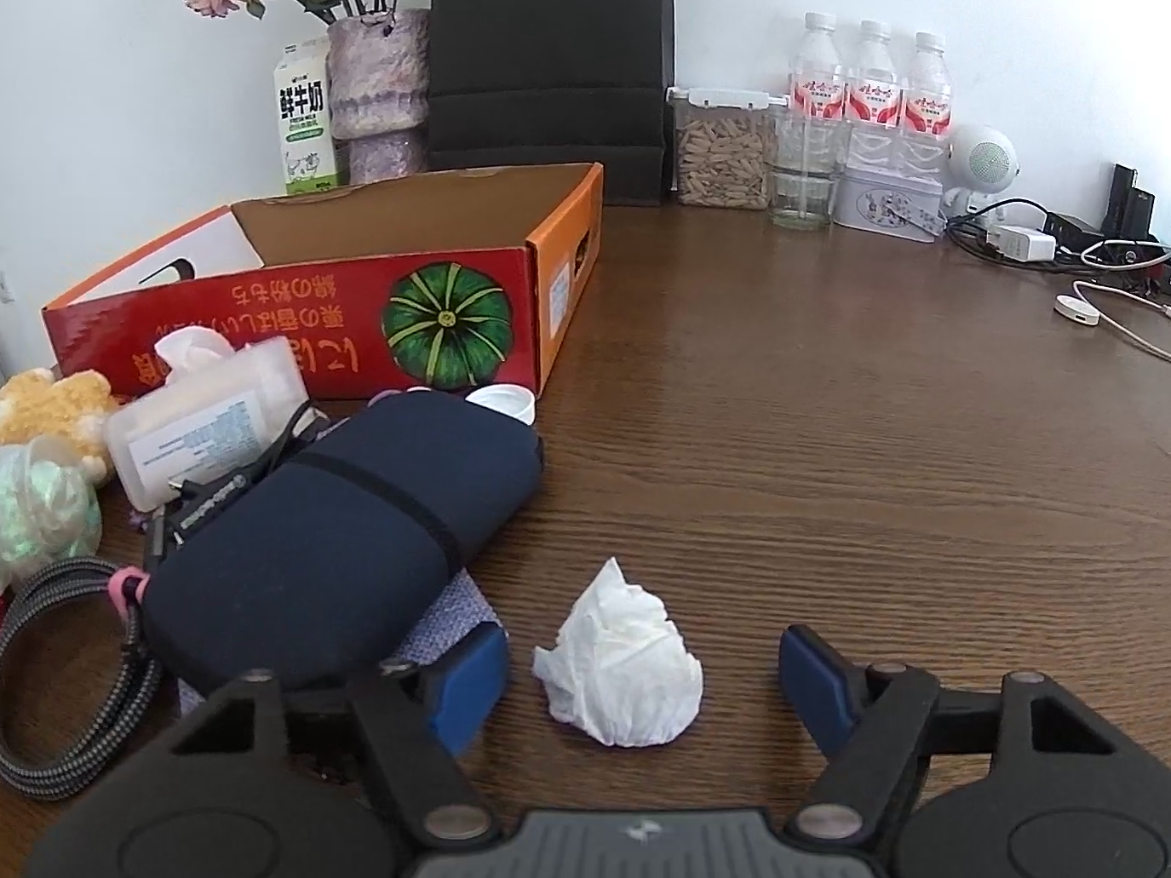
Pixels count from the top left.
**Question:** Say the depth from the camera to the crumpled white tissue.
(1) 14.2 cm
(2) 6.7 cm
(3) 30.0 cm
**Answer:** 1

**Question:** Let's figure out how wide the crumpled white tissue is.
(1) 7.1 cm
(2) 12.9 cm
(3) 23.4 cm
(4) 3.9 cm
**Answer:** 4

